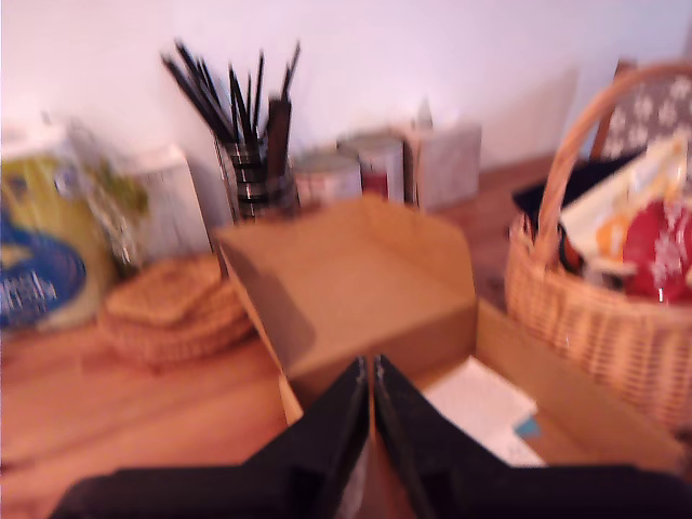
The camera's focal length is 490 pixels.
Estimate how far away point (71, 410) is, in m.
0.458
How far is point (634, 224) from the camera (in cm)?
38.3
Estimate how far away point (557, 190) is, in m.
0.369
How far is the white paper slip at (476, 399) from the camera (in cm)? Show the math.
True span ≈ 7.5 cm
Endpoints: (444, 376), (514, 427)
Span in the image = sqrt((514 - 444)^2 + (427 - 376)^2) = 87 px
Depth = focal length * true span / span in the image = 490 * 7.5 / 87 = 42.2 cm
